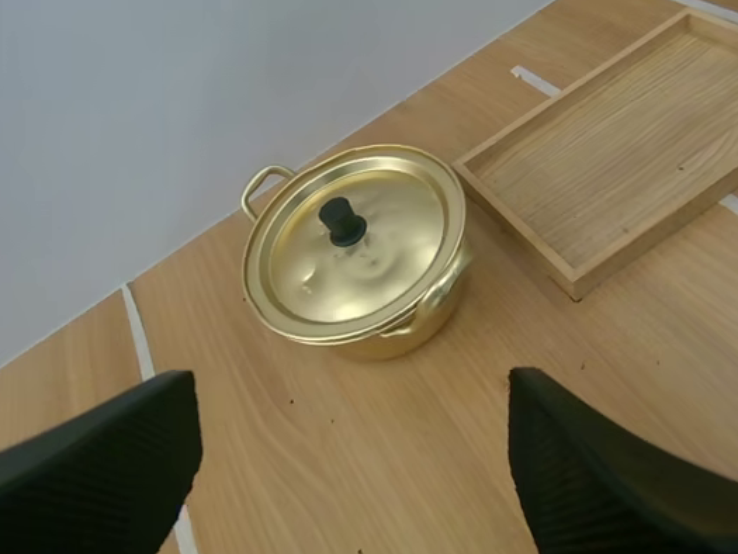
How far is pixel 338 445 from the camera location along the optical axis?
0.383 meters

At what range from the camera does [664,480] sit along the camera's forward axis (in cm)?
6.7

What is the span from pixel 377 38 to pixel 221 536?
1.440ft

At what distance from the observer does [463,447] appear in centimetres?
34.7

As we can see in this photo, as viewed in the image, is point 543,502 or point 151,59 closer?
point 543,502

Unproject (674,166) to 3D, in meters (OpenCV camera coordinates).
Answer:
(0.228, -0.083, 0.388)

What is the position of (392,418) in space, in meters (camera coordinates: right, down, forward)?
(0.017, 0.096, 0.377)

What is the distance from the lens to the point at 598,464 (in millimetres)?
73

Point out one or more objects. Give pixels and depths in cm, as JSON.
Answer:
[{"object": "tray", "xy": [650, 134], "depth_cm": 41.2}, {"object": "pot", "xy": [354, 256], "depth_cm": 36.9}]

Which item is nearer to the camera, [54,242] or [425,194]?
[425,194]

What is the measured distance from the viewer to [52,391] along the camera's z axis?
0.525m

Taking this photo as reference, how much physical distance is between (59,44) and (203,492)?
34.4cm

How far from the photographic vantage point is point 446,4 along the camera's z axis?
0.523 meters

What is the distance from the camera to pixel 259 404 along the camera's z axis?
16.85 inches

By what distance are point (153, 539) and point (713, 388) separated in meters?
0.314

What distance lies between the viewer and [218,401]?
44.4 cm

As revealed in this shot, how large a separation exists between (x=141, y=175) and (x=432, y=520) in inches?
15.10
